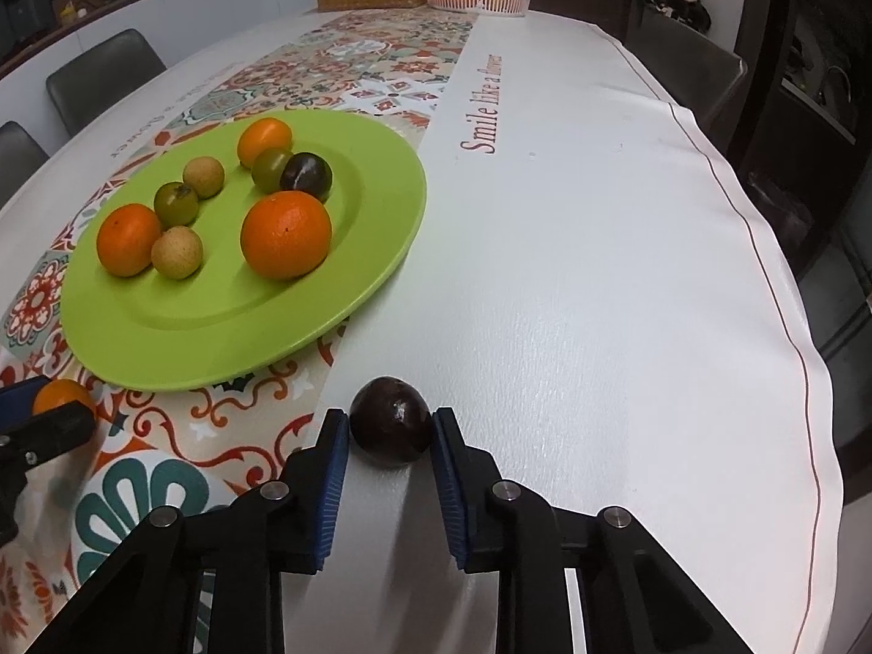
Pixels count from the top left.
The distance between the camera and the white tablecloth at (x=598, y=295) comes out to 6.2 inches.
The distance between the camera and the green plate at (x=188, y=338) comes out to 5.5 inches.
The distance between the camera and the dark plum at (x=390, y=427) comes out to 4.3 inches.
A string stretched from the green plate at (x=188, y=338) to the dark plum at (x=390, y=427) would measure 3.6 inches.
